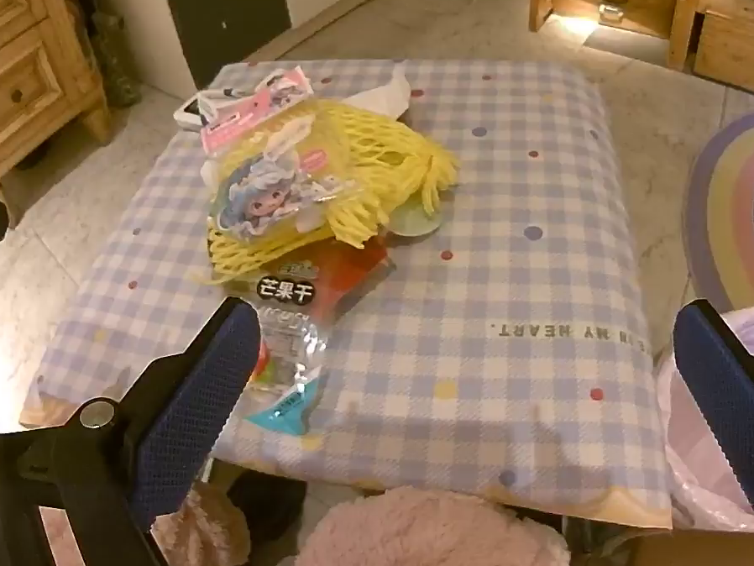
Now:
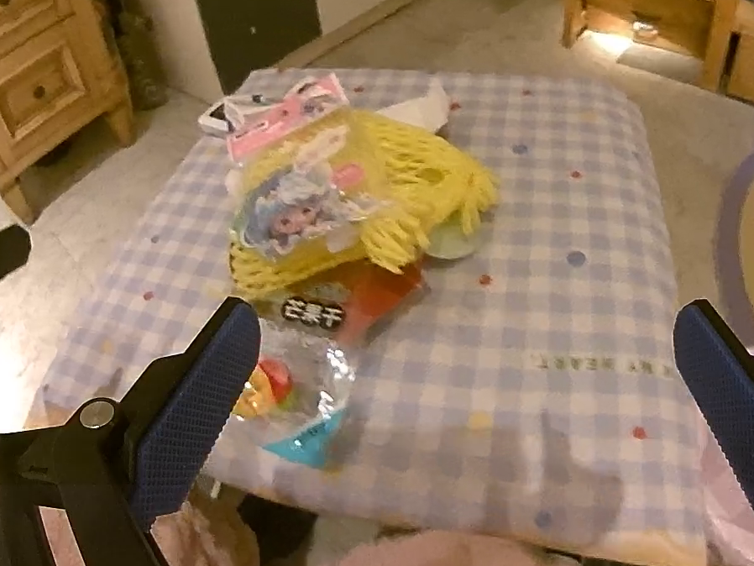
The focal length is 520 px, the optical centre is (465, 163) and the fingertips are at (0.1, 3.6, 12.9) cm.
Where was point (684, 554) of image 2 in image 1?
[648, 512]
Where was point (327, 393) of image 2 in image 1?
[302, 364]
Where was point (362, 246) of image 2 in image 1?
[328, 225]
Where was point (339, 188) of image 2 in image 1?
[305, 172]
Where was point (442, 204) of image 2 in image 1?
[403, 184]
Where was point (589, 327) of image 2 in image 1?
[547, 296]
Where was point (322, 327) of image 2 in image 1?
[294, 303]
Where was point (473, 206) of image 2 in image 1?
[433, 186]
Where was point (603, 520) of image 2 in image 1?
[565, 478]
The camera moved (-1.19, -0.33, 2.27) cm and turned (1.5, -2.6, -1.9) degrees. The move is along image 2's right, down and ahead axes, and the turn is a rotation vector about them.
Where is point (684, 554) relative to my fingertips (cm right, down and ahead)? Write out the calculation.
Match in image 1: (648, 512)
Lens distortion: too large to triangulate
Depth by eye ≈ 21.0 cm
Right of the camera ≈ 12.3 cm
Down from the camera ≈ 21.9 cm
From the fingertips = (right, down, depth) − fingertips = (12.3, 21.9, 21.0) − (0.1, 3.6, 12.9) = (12.2, 18.3, 8.1) cm
If I closed now, would that point be between the fingertips? no
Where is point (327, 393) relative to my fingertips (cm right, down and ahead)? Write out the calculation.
Match in image 1: (302, 364)
Lens distortion: too large to triangulate
Depth by eye ≈ 29.0 cm
Right of the camera ≈ -8.5 cm
Down from the camera ≈ 14.1 cm
From the fingertips = (right, down, depth) − fingertips = (-8.5, 14.1, 29.0) − (0.1, 3.6, 12.9) = (-8.6, 10.5, 16.1) cm
If I closed now, would that point be between the fingertips? no
